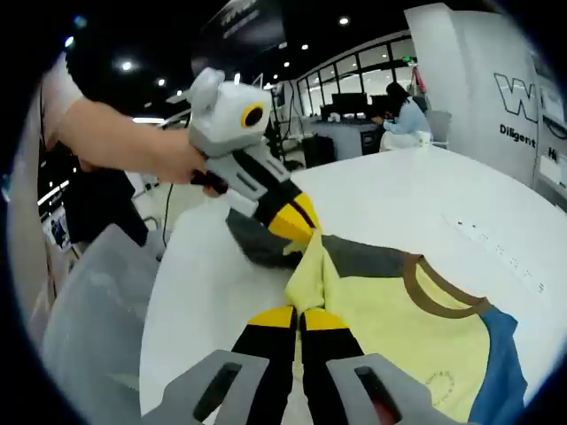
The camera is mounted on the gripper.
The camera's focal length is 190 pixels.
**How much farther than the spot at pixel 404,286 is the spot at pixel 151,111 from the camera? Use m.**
3.25 m.

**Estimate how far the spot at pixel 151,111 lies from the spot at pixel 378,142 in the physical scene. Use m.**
5.65 m.

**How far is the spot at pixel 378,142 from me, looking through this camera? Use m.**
1.88 m.

